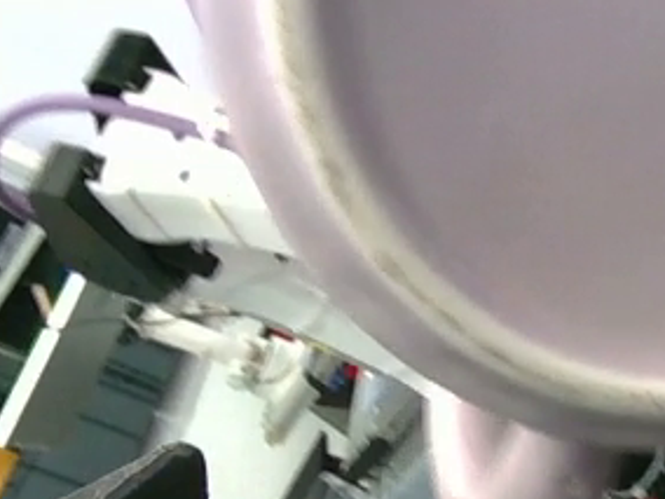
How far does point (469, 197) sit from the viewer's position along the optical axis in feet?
0.29

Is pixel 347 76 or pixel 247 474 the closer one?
pixel 347 76

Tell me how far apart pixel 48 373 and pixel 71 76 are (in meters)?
0.40

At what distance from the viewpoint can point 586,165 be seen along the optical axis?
0.09 metres

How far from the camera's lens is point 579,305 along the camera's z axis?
0.293 ft

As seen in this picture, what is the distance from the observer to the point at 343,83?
0.276ft

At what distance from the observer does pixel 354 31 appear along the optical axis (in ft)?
0.27

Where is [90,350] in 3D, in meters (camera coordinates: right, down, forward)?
(-0.292, 0.126, 1.184)

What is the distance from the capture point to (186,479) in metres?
0.14

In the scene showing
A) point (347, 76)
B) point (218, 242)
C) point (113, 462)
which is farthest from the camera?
point (113, 462)

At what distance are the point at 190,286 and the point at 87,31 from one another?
1.284 feet

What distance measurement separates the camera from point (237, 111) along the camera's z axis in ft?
0.29

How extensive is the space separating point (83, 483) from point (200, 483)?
2.89 meters

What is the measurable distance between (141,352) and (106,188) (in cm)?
279.1

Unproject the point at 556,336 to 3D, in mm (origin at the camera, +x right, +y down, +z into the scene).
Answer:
(22, 8, 89)

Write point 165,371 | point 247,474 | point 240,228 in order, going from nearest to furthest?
1. point 240,228
2. point 247,474
3. point 165,371

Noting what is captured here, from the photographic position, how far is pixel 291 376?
62.78 inches

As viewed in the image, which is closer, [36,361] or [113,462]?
[36,361]

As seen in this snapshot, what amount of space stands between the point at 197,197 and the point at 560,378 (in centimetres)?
33.7

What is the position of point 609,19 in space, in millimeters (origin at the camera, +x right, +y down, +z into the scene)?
(25, -21, 83)

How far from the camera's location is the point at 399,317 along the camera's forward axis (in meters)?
0.09
